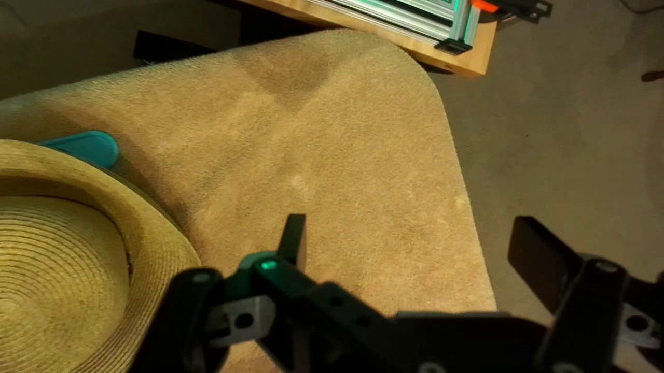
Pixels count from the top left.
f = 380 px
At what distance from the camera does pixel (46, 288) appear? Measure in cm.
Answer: 29.4 cm
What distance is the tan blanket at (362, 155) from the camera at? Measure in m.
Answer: 0.493 m
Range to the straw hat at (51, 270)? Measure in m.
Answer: 0.296 m
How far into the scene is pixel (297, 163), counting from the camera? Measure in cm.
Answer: 47.0 cm
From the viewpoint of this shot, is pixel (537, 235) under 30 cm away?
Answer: yes
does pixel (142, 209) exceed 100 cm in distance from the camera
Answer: no
